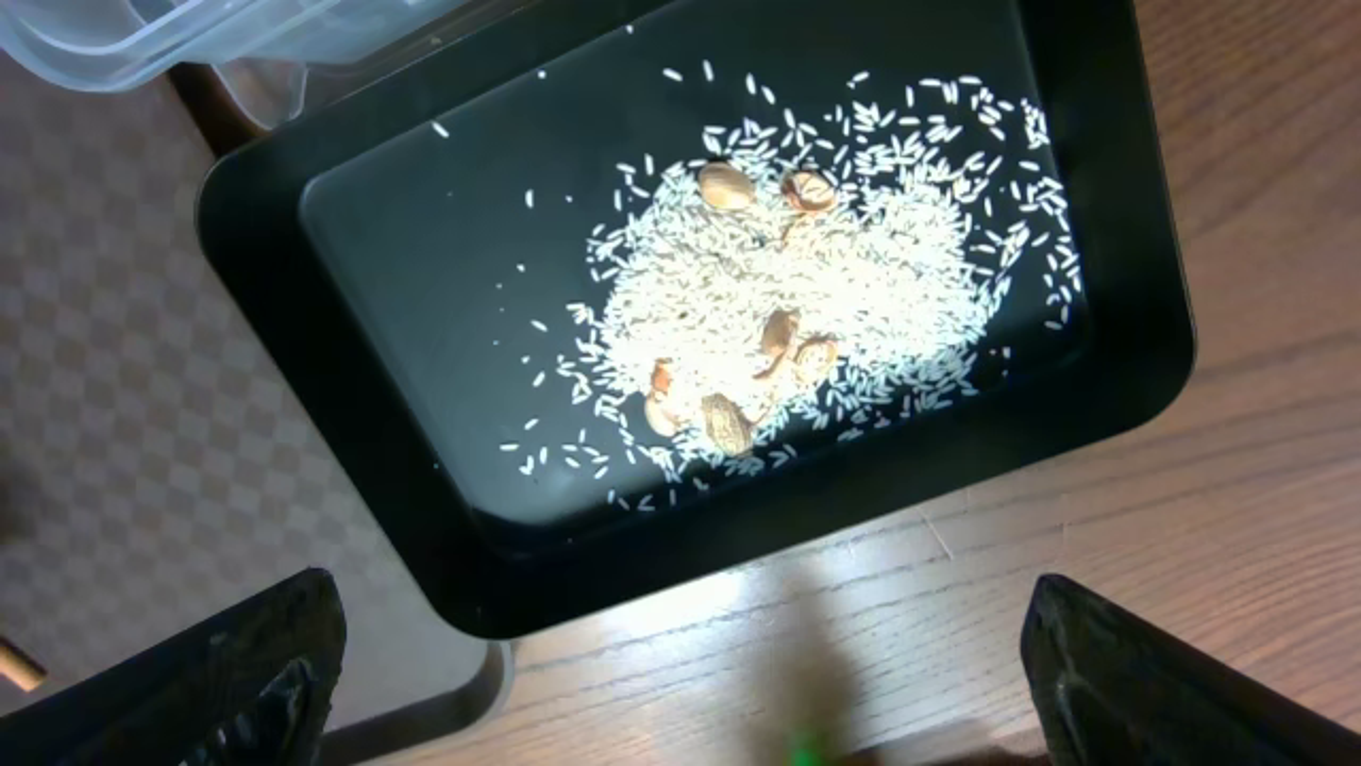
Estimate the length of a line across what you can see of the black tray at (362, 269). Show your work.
Physical size ≈ 26.9 cm
Edge pixels: (297, 395), (1150, 113)
Apparent size = sqrt((1150 - 297)^2 + (395 - 113)^2) = 898 px
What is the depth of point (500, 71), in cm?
21.8
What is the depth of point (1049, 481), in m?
0.274
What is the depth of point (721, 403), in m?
0.250
